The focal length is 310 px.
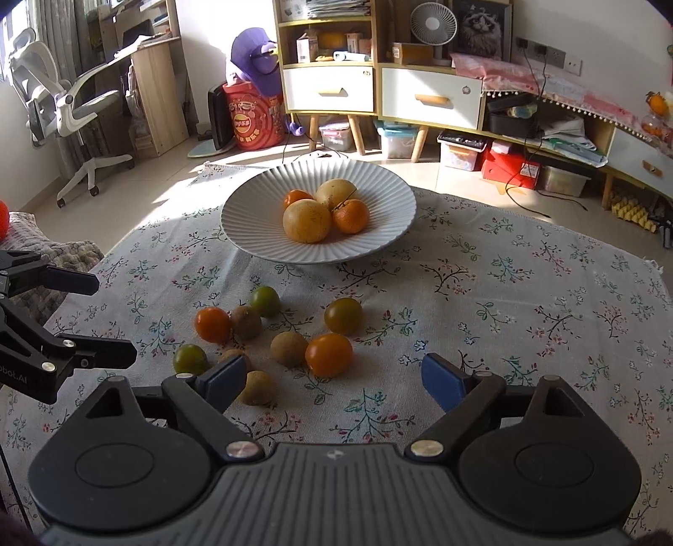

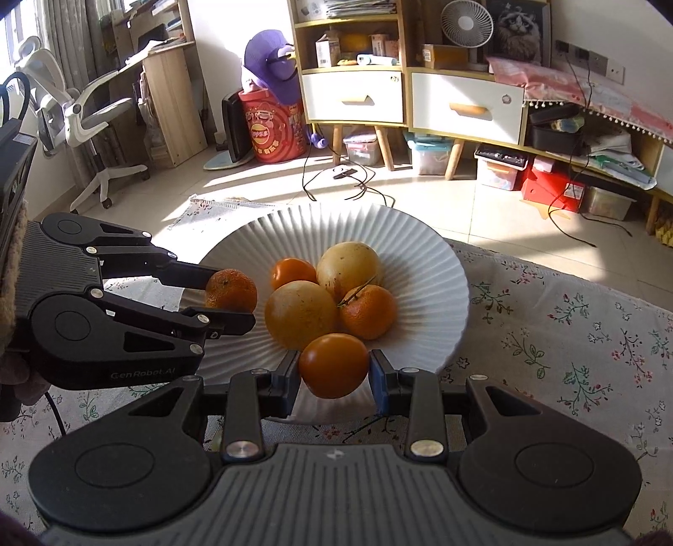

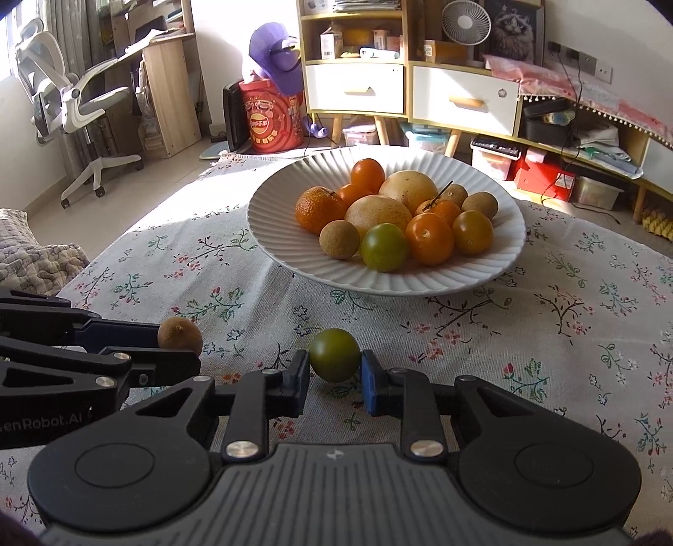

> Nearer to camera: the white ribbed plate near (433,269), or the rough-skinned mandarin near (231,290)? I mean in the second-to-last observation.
The rough-skinned mandarin.
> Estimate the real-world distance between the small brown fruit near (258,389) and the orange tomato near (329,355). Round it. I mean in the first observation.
Approximately 5 cm.
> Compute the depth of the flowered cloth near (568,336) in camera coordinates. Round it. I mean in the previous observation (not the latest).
Approximately 19 cm.
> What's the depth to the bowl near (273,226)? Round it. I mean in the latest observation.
Approximately 21 cm.
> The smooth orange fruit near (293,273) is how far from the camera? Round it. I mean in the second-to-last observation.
Approximately 23 cm.
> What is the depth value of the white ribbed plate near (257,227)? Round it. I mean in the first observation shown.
Approximately 31 cm.
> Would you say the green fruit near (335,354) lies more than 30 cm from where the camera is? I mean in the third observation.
No.
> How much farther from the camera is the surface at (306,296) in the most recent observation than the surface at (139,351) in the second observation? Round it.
9 cm.
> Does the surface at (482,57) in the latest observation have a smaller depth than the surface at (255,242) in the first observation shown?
No.
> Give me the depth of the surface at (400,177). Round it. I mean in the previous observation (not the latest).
Approximately 104 cm.
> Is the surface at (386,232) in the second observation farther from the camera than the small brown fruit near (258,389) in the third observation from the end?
Yes.
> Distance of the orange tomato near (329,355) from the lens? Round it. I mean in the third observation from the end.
Approximately 21 cm.
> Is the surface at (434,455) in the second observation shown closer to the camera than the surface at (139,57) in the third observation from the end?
Yes.
